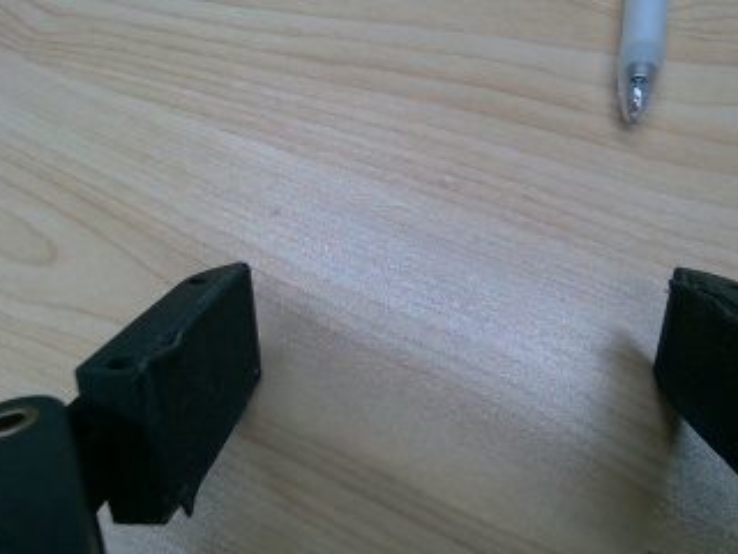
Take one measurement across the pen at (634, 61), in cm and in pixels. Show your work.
True size ~ 1.2 cm
Edges: (616, 59), (662, 64)
Size in the image = sqrt((662 - 616)**2 + (64 - 59)**2) = 46 px
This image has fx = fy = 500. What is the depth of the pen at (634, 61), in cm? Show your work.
Depth = focal length * true size / size in the image = 500 * 1.2 / 46 = 13.0 cm
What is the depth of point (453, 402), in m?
0.099
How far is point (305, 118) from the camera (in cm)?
13.1
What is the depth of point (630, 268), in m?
0.112
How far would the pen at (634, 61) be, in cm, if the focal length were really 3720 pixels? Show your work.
Depth = focal length * true size / size in the image = 3720 * 1.2 / 46 = 97.0 cm
